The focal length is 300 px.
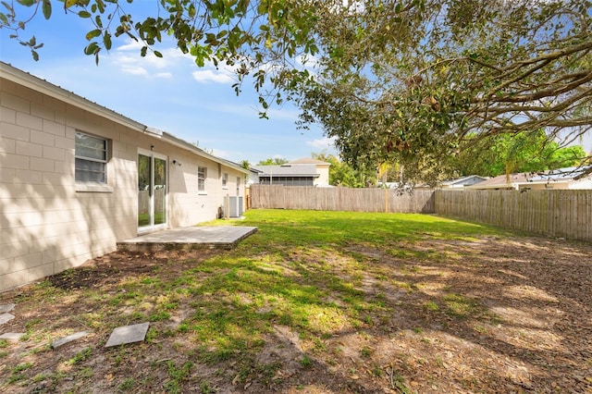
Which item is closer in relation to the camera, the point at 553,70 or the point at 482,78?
the point at 482,78

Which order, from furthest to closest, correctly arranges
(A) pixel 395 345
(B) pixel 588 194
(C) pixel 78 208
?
(B) pixel 588 194 → (C) pixel 78 208 → (A) pixel 395 345

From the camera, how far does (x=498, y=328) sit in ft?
10.8

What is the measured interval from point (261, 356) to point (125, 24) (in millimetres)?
2886

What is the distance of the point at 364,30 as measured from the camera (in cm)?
462

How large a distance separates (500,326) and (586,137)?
794cm

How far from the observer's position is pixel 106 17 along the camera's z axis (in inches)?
84.5

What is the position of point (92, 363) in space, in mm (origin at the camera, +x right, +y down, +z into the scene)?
(-1699, 1389, 2508)

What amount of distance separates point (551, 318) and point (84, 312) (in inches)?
218

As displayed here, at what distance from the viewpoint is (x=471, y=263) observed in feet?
20.5

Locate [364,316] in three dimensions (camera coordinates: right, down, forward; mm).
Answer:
(809, 1407, 3520)

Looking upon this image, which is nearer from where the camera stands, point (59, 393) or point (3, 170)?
point (59, 393)

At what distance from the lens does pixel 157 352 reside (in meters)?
2.66

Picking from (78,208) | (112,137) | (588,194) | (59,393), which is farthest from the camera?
(588,194)

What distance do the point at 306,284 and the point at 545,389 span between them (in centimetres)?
297

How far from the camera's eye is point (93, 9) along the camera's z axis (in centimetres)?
190

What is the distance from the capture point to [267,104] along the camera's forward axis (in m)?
3.91

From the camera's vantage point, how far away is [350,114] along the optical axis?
18.9 ft

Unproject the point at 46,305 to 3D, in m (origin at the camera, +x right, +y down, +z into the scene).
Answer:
(-3.06, 1.33, 3.68)

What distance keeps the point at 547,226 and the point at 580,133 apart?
4.19 m

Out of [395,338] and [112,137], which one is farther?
[112,137]

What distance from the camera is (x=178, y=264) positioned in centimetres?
561

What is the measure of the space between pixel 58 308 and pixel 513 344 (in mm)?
5030
